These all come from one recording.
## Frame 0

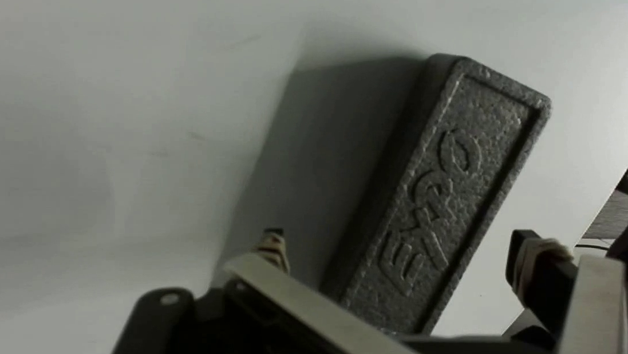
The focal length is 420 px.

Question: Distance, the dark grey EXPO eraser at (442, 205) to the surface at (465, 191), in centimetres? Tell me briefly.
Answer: Roughly 1.1 centimetres in a straight line.

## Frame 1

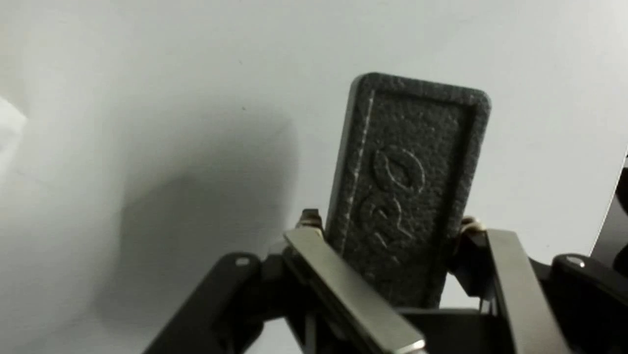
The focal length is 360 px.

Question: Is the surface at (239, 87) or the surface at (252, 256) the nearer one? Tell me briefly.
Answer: The closer one is the surface at (252, 256).

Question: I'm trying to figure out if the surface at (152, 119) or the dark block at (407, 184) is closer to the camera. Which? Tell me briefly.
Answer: That would be the dark block at (407, 184).

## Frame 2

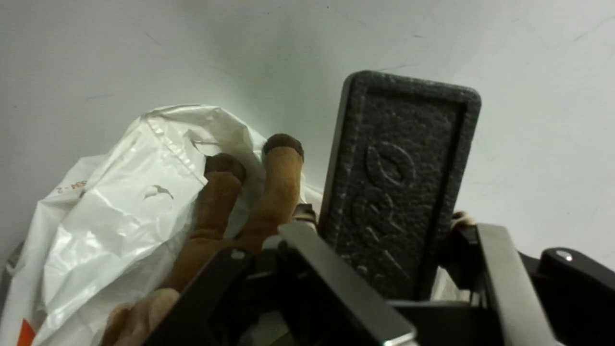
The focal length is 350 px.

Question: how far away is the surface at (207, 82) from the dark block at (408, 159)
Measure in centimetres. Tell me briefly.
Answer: Around 21.1 centimetres.

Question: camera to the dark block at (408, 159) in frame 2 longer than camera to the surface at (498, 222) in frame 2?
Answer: no

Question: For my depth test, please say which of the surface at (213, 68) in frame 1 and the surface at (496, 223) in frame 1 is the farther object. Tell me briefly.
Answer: The surface at (496, 223) in frame 1 is further away.

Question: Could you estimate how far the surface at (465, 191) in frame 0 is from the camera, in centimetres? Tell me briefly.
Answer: 17.3 centimetres from the camera.

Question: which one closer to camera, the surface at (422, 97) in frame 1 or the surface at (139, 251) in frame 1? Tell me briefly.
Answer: That would be the surface at (422, 97) in frame 1.

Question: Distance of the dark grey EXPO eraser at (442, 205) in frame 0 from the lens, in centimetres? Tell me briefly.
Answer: It's 17.2 centimetres away.

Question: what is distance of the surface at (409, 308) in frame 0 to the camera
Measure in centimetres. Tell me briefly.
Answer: Somewhere near 18.6 centimetres.

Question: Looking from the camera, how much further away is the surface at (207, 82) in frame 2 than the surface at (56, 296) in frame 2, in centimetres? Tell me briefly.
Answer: 10.5 centimetres farther.

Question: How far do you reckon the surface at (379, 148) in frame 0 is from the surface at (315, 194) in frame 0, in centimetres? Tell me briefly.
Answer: About 3.7 centimetres apart.

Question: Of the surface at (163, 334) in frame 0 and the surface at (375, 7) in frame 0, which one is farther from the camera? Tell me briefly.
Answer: My answer is the surface at (375, 7) in frame 0.

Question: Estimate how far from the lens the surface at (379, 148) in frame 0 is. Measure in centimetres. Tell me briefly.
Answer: The camera is 19.4 centimetres from the surface at (379, 148) in frame 0.

